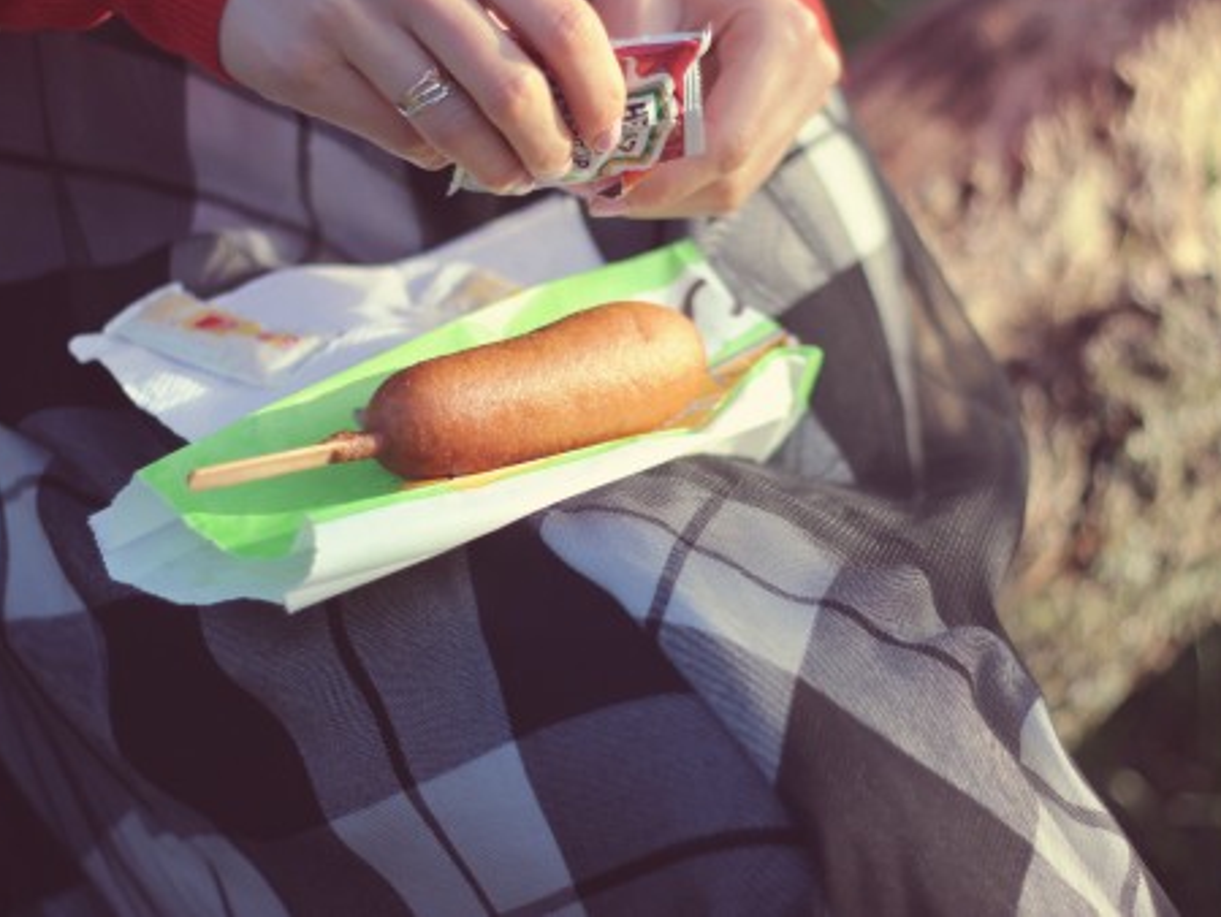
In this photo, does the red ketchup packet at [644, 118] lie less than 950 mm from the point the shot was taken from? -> yes
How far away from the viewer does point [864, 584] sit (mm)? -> about 708 mm
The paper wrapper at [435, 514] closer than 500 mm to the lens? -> no
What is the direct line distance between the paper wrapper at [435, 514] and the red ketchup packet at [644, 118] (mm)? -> about 122 mm
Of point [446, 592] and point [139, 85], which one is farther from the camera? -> point [139, 85]
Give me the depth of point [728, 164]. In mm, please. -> about 774 mm
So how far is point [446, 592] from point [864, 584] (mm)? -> about 110 mm
